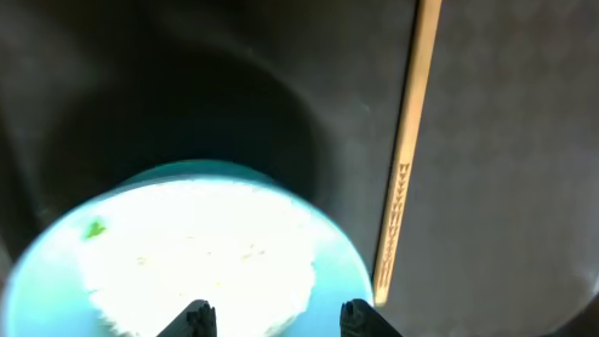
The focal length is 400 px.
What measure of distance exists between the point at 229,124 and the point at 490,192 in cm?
12.5

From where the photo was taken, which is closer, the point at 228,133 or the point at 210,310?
the point at 210,310

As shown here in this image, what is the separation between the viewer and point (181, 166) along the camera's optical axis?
149 millimetres

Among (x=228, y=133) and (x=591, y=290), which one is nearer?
(x=228, y=133)

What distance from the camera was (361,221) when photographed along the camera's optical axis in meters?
0.18

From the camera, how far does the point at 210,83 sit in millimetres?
144

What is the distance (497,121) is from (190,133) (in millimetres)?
130

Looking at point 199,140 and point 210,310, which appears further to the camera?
point 199,140

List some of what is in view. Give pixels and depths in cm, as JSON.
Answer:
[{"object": "yellow stick", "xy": [406, 144], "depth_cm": 17.0}]

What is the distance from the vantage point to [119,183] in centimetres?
15.0

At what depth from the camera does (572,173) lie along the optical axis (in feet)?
0.64

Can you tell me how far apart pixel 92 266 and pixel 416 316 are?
160mm

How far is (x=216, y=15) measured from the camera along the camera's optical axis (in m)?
0.14

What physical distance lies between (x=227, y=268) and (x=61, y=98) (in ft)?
0.30

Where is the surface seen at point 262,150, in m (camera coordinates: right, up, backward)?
(-0.015, 0.007, -0.158)

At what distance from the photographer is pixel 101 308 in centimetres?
15.7

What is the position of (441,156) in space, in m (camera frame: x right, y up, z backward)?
(0.062, 0.005, -0.176)

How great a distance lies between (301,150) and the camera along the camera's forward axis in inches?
6.36
